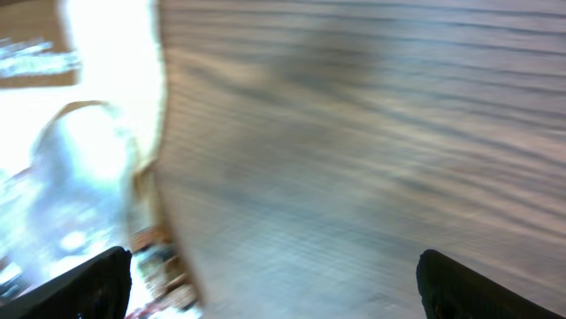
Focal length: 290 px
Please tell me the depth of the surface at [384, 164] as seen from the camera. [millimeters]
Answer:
148 millimeters.
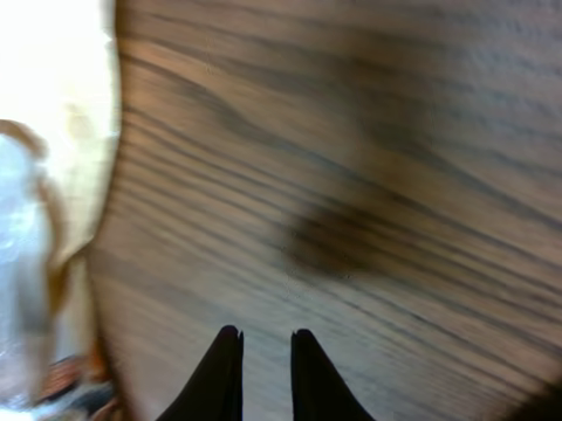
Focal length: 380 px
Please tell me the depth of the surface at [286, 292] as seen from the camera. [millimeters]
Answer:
120 millimeters.
